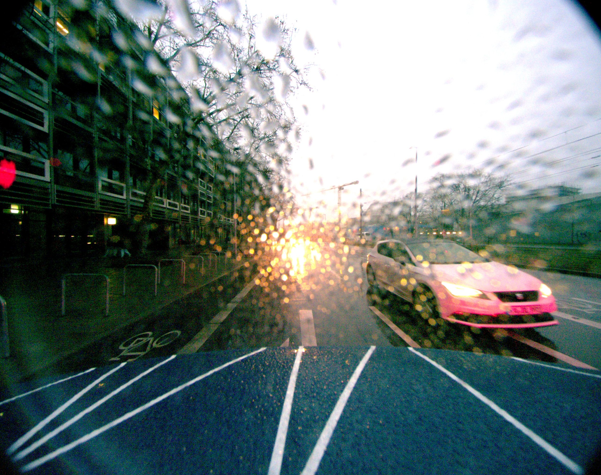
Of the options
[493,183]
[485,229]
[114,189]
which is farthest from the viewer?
[493,183]

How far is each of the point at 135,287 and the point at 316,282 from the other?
630 centimetres

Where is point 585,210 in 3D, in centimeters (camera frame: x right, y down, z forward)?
(4114, -384, 3045)

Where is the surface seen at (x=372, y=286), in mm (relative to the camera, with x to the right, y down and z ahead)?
(2052, 1383, 5999)

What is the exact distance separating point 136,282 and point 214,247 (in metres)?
16.3

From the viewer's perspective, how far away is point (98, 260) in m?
14.3

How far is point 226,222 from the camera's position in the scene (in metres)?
40.2

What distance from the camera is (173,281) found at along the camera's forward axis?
27.4 feet

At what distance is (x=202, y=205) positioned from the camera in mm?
32344

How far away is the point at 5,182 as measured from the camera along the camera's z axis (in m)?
9.37

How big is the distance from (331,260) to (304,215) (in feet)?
160

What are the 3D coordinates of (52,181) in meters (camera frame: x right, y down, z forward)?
(-12.92, -2.93, 11.23)

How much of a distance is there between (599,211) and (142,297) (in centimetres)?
5118

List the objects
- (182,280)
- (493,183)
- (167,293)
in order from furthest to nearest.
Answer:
(493,183) > (182,280) > (167,293)

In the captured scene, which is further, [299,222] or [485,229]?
[299,222]

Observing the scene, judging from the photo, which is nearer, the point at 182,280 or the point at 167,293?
the point at 167,293

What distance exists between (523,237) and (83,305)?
5772 cm

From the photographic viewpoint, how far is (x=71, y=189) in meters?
13.2

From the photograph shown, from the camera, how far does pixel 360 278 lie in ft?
26.4

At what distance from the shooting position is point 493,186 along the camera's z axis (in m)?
59.6

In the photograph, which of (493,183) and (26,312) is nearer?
(26,312)

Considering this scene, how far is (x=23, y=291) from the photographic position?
6.70m

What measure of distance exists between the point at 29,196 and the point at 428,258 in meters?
17.0
